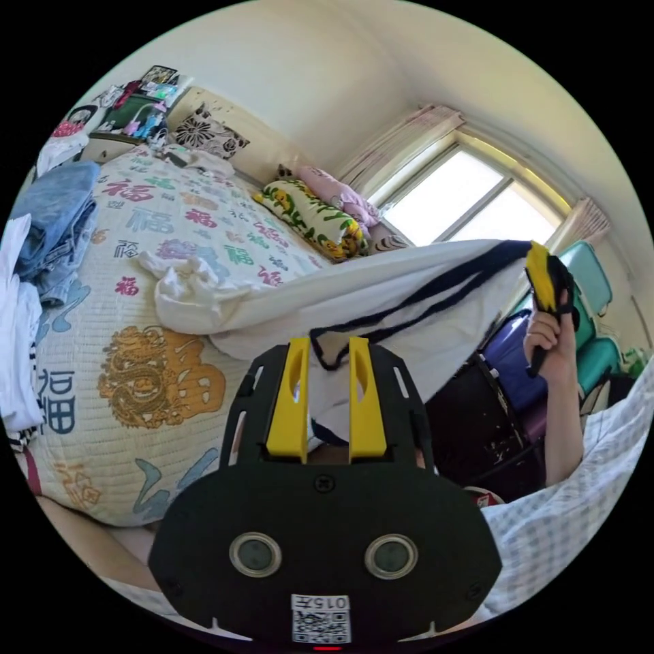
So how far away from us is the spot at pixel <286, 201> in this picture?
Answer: 114.1 cm
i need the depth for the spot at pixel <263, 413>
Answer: 7.1 cm
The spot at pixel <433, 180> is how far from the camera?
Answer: 145.0 cm
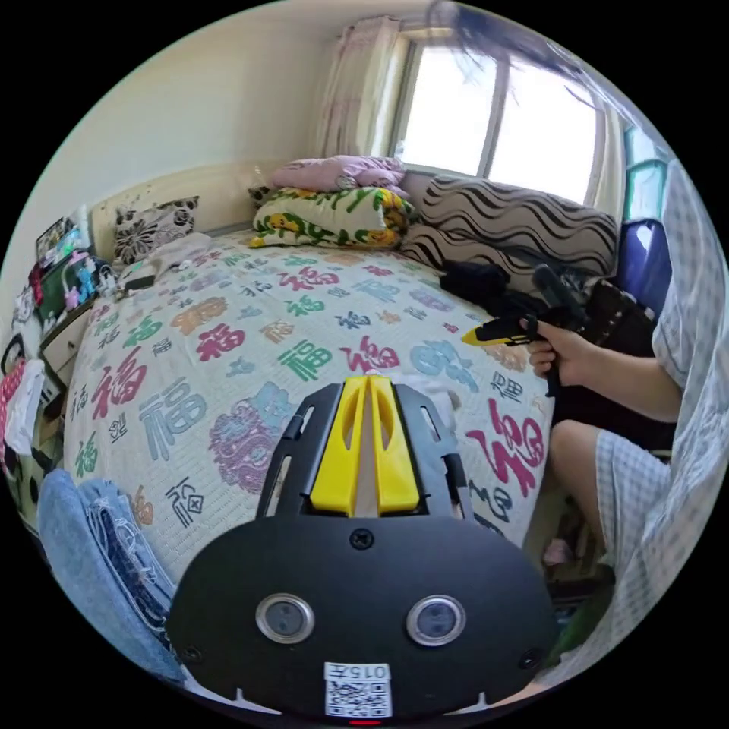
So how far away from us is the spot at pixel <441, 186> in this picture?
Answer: 80.0 cm
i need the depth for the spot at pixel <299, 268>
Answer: 71.4 cm
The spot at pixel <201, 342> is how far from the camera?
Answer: 39.7 cm
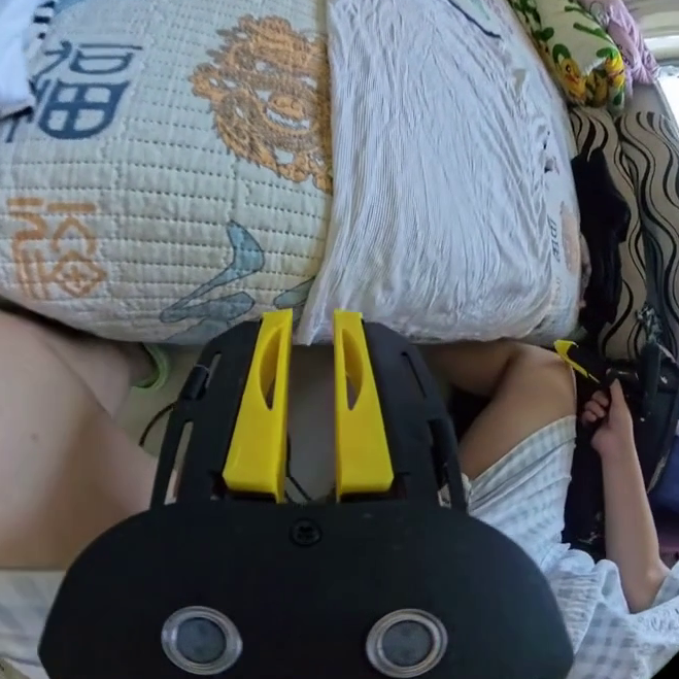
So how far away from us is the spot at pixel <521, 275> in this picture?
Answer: 32.6 cm
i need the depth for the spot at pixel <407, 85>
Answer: 20.0 cm
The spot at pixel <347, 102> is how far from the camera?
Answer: 16.7 cm
